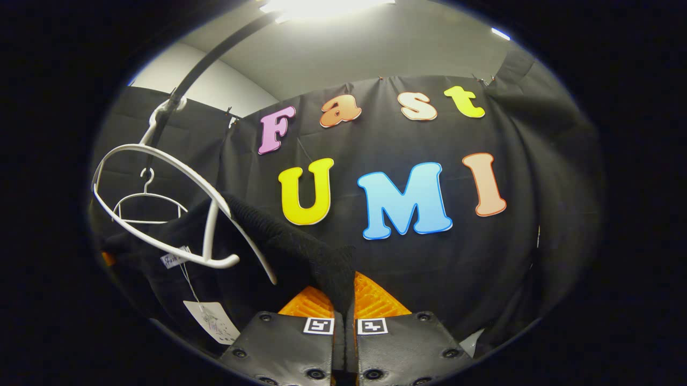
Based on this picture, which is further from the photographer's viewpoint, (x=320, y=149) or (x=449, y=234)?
(x=320, y=149)

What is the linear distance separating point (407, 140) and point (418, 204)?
307 millimetres

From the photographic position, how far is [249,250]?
0.136 m

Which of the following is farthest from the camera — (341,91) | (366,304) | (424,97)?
(341,91)

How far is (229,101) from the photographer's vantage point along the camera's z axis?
57.58 inches

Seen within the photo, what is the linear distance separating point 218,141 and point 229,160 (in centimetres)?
25.7

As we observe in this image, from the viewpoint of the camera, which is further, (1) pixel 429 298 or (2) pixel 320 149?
(2) pixel 320 149

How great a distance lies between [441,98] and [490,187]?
542 millimetres

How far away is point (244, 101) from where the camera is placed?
5.467 ft

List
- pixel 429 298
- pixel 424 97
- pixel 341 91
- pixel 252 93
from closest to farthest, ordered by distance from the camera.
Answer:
pixel 429 298, pixel 424 97, pixel 341 91, pixel 252 93

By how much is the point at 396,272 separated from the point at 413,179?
410mm

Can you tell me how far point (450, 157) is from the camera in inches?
23.16

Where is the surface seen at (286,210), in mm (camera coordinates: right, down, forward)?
(-253, 70, 725)

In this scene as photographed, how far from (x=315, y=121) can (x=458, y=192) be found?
768mm

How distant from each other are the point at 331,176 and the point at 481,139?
715 millimetres

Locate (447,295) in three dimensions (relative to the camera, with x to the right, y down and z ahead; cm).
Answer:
(41.4, 45.1, 49.4)

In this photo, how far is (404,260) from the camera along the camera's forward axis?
1.892ft

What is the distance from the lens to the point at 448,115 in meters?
0.612

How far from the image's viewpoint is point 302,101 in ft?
2.926

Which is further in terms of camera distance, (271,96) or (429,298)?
(271,96)

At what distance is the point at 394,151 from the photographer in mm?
662

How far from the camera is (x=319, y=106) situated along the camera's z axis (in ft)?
2.747

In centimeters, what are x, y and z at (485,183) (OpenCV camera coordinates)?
(56.7, -6.1, 51.9)
